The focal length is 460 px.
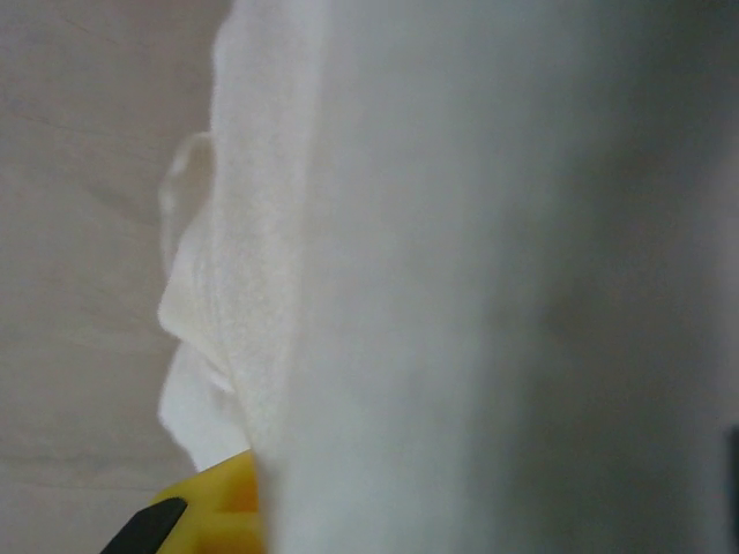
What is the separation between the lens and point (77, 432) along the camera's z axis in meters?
0.253

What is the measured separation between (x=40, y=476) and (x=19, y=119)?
8.12 inches

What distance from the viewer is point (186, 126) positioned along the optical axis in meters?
0.289

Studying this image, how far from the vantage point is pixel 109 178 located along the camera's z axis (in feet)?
0.900

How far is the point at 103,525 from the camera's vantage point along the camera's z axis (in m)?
0.249

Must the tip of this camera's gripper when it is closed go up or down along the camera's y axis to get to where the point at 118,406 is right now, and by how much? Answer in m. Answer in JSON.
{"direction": "down", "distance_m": 0.039}

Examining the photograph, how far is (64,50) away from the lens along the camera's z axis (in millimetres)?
279

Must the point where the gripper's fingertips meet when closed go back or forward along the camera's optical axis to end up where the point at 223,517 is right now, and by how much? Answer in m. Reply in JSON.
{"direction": "back", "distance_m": 0.033}

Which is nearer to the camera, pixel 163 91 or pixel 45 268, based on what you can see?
pixel 45 268

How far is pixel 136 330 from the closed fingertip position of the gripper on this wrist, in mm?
221

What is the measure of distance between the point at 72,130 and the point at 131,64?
5.7cm

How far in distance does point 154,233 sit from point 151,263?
1.9 centimetres

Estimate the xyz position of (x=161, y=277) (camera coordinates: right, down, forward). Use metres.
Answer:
(-0.123, -0.001, 0.274)

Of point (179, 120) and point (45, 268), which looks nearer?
point (45, 268)

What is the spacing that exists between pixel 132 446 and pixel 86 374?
0.160 feet

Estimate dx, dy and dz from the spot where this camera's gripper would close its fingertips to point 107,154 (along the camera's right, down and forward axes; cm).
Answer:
(-15.9, -11.2, 18.4)

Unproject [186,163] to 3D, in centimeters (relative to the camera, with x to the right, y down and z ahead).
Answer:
(-11.2, -7.2, 28.4)

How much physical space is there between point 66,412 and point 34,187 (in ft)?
0.434

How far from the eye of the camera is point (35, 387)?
9.87 inches

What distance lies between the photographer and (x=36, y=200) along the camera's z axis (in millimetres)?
264

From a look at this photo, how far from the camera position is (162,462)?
0.260 metres

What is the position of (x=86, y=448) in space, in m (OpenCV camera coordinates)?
(-0.156, 0.095, 0.252)

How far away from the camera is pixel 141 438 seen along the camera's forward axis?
0.259 metres

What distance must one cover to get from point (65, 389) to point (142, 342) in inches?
1.87
